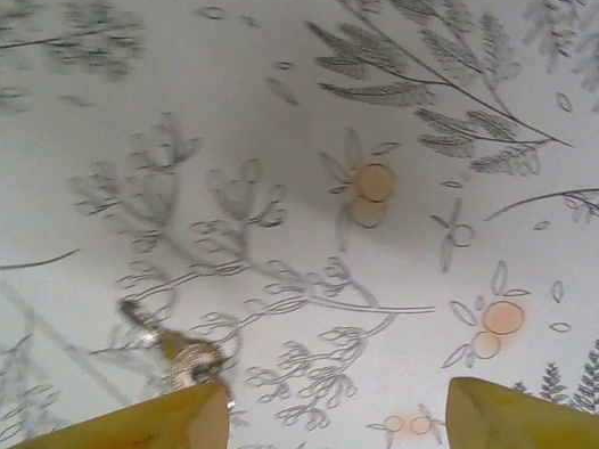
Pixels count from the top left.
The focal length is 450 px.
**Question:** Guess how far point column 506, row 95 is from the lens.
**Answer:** It's about 11.3 centimeters away.

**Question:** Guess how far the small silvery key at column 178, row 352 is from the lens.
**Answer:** It's about 12.8 centimeters away.

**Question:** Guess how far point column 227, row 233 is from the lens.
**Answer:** It's about 12.0 centimeters away.

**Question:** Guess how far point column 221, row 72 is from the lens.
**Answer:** It's about 11.0 centimeters away.

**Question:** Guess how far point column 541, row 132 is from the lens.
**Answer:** It's about 11.6 centimeters away.

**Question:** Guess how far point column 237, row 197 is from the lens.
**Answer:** It's about 11.8 centimeters away.

